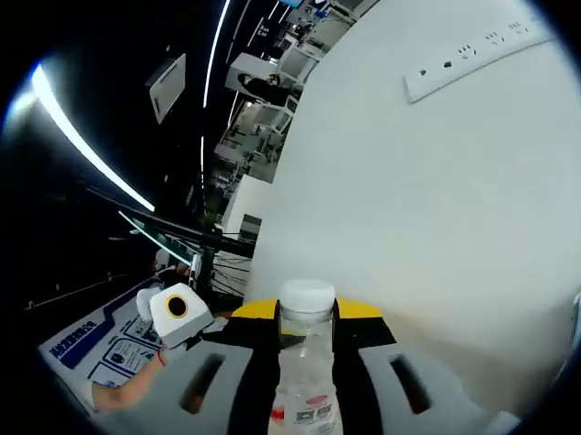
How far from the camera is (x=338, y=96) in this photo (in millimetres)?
321

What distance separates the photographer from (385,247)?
142 mm

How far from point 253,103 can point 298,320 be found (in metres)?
5.256

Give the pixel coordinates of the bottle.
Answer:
[306,365]

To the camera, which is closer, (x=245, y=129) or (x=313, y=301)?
(x=313, y=301)

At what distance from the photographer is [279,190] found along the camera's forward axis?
47.8 cm

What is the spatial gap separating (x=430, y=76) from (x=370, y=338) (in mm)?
229

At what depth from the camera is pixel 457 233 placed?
0.086 m

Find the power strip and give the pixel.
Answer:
(475, 58)

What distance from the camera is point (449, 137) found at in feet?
0.331

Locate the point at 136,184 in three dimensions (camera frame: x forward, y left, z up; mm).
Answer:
(2908, 3078, 610)

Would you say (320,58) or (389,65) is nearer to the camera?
(389,65)

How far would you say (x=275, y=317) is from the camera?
3.42 inches

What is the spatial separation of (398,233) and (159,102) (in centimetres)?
341.0

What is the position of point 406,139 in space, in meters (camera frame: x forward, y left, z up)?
(0.144, -0.106, 0.071)

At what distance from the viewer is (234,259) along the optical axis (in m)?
1.642

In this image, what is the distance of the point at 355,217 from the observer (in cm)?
18.9

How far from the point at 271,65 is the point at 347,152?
209.65 inches
